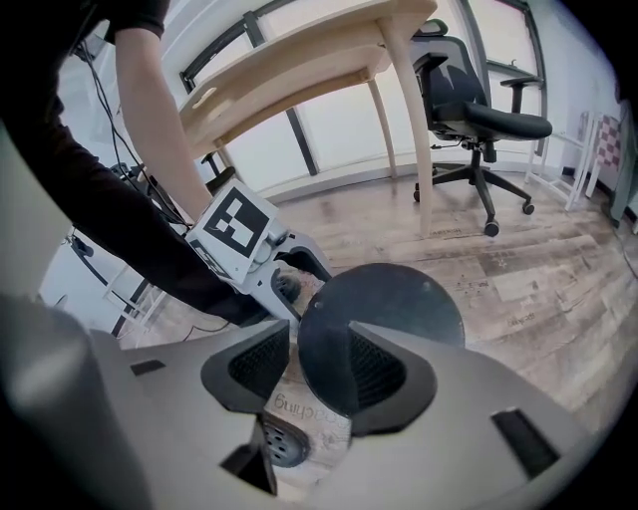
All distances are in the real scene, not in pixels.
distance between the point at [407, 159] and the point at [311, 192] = 0.827 m
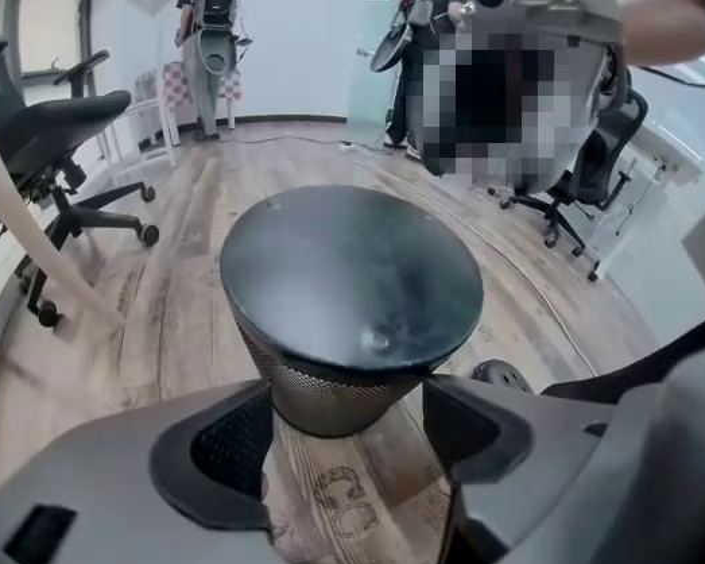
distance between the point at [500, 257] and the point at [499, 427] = 0.865 m
